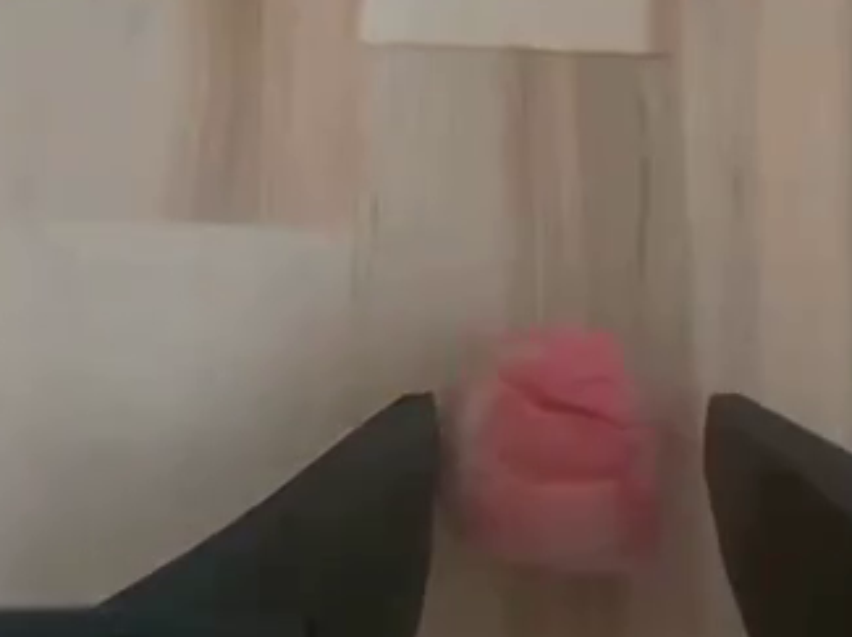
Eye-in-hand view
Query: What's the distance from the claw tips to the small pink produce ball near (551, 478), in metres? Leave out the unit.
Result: 0.01
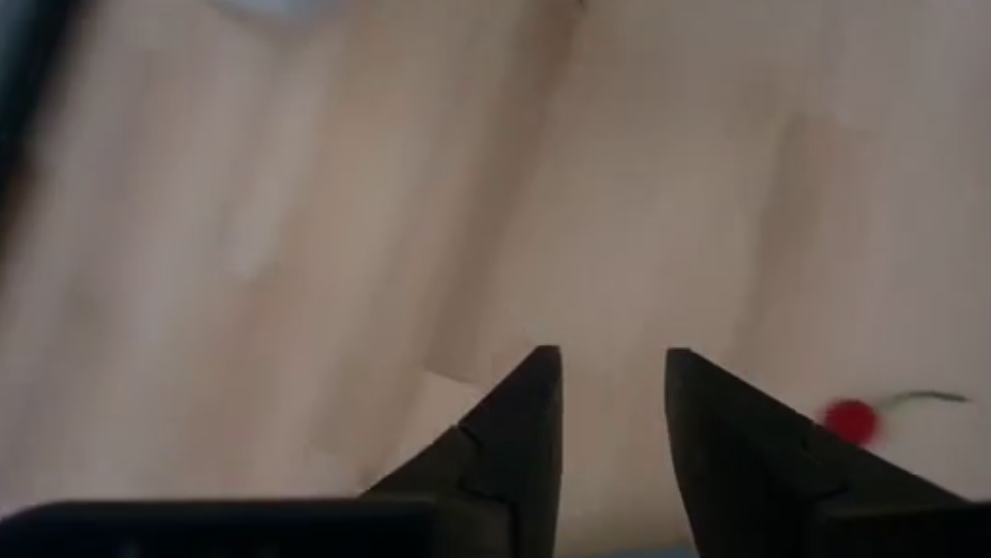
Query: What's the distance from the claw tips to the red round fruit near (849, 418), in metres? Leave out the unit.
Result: 0.20
